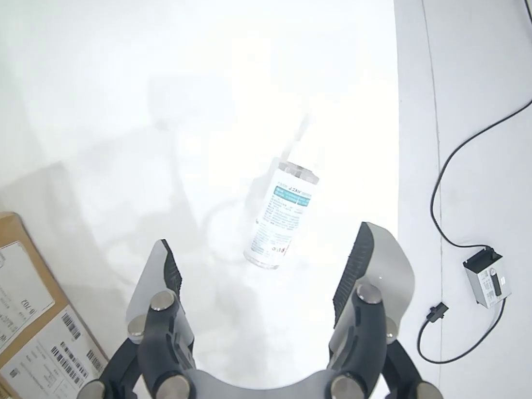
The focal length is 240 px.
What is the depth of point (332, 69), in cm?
20.3
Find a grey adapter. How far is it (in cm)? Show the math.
Pixel: (487, 278)
Edges: (470, 284), (505, 271)
Span in pixels = √((505 - 470)² + (284 - 271)²) = 37 px
Real span ≈ 15.0 cm
Depth = focal length × real span / span in pixels = 240 × 15.0 / 37 = 97.3 cm
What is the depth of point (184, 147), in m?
0.22
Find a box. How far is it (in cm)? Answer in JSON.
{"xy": [16, 308], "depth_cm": 19.6}
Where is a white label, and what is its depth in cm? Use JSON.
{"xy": [283, 216], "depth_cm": 20.3}
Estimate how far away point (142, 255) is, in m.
0.25
